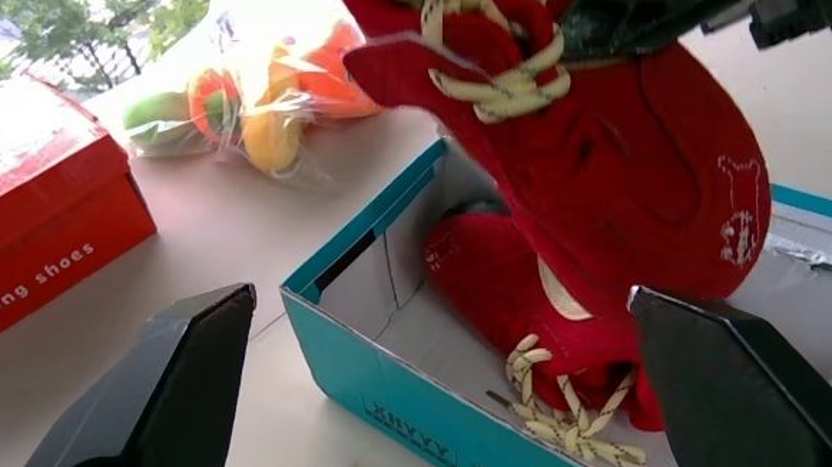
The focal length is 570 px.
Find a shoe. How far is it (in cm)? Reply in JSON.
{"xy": [480, 261], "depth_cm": 28.0}
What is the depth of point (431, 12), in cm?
14.6
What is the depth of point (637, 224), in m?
0.173
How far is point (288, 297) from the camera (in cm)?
22.9
